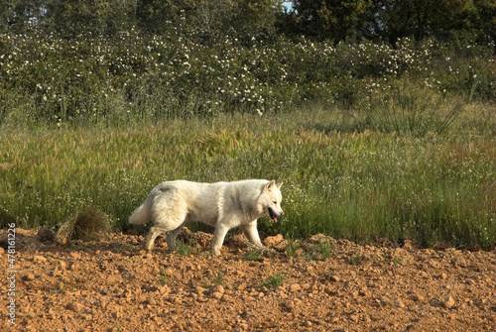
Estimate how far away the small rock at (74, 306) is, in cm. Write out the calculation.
Endpoints: (67, 304), (82, 309)
Actual size ≈ 12.6 cm
Size in pixels = √((82 − 67)² + (309 − 304)²) = 16 px
Focal length ≈ 1090 px
Depth = focal length × actual size / size in pixels = 1090 × 12.6 / 16 = 858.4 cm
